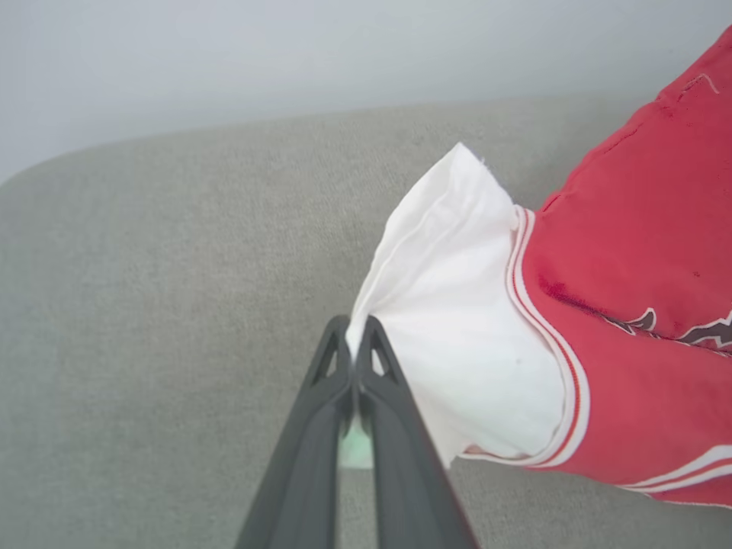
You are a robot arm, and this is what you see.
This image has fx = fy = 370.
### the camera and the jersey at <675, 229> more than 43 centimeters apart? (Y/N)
N

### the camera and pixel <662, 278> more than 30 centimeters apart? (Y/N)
N

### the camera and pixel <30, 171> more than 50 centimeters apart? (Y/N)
N

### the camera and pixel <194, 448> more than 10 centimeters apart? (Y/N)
Y

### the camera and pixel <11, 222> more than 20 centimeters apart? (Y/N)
Y

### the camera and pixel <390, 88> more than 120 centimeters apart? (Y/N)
N

